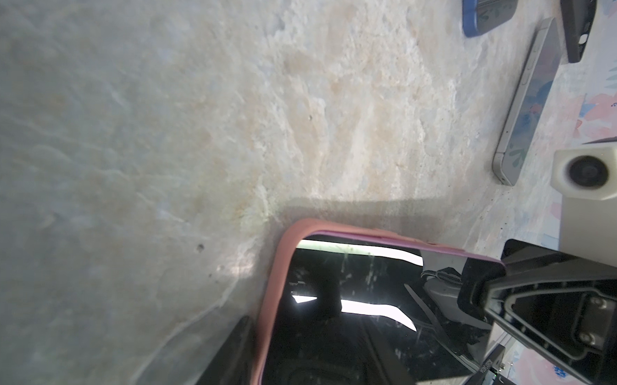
How far is the spot at (335, 229) from me, looking through this camera? Answer: Approx. 100 millimeters
Find the depth of the spot at (194, 318). Answer: Approx. 82 millimeters
distance from the pink side wall at (272, 298) to the spot at (194, 318)? Answer: Approx. 28 millimeters
